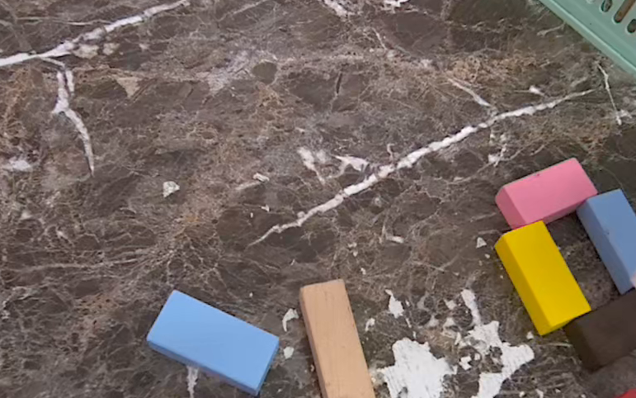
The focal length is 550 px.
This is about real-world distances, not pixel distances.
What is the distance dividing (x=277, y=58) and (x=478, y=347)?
0.223m

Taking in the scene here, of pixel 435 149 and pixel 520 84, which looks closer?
pixel 435 149

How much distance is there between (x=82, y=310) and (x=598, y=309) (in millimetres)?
289

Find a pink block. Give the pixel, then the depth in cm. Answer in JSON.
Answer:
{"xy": [544, 193], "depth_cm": 34.8}

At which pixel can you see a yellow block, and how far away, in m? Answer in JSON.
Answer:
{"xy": [539, 279], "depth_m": 0.313}

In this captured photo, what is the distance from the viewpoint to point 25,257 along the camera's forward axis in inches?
12.16

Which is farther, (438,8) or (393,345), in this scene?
(438,8)

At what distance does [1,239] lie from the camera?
313 millimetres

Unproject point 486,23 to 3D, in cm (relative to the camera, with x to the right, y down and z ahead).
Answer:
(12.9, -12.0, 44.0)

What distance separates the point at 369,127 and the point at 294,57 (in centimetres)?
7.1

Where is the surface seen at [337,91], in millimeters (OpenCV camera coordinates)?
(15, -64, 390)

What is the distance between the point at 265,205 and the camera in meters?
0.339

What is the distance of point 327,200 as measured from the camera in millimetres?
345

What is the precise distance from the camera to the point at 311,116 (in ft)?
1.235

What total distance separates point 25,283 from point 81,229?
3.9 centimetres

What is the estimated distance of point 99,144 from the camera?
0.350m

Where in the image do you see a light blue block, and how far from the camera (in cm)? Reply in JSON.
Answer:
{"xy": [614, 239], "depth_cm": 33.2}

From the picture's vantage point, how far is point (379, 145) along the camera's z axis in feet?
1.217

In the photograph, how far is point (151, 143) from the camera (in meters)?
0.354

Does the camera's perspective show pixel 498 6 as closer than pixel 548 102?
No
